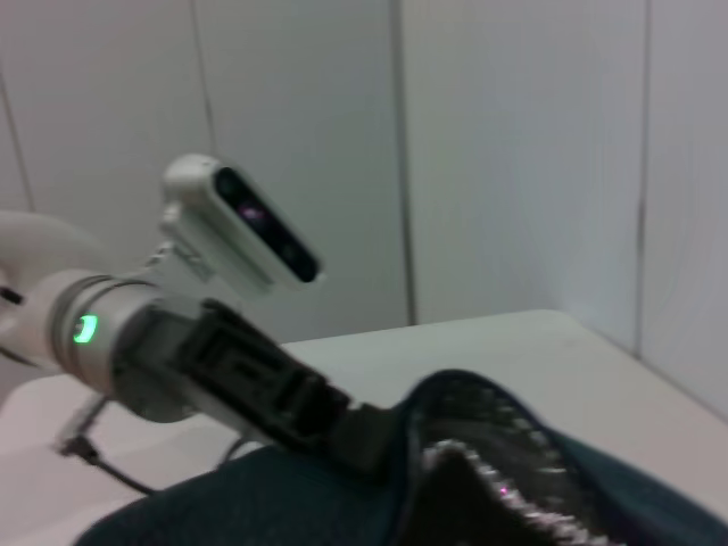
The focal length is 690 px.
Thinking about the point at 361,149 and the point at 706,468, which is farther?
the point at 361,149

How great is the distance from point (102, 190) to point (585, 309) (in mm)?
1034

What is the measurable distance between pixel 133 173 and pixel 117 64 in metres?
0.211

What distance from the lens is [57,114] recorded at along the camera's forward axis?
4.386 ft

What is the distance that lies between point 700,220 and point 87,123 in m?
1.165

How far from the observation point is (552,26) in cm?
71.4

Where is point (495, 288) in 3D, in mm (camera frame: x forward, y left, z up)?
(1001, -180, -19)

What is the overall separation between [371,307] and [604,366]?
0.902 meters

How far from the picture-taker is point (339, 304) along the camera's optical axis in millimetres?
1560

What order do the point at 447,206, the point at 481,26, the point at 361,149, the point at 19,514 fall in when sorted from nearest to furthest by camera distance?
the point at 19,514
the point at 481,26
the point at 447,206
the point at 361,149

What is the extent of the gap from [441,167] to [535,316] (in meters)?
0.390

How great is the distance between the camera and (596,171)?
2.250 ft

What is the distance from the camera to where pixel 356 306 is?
5.131ft

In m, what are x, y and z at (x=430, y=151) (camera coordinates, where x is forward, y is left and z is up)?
(1.174, -0.100, 0.211)

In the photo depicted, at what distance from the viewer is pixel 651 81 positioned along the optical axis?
580 millimetres

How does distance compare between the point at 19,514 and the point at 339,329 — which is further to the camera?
the point at 339,329

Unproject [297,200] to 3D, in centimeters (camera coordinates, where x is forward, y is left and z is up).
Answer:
(146.5, 15.8, 15.9)

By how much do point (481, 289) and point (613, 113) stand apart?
0.454 metres

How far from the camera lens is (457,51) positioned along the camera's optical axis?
3.206ft

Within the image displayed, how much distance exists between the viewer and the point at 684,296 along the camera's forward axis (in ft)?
1.987

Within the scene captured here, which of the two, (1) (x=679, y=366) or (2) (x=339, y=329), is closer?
(1) (x=679, y=366)

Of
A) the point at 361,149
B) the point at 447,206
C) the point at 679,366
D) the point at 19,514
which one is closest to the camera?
the point at 19,514

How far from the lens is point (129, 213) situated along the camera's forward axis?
1431 mm
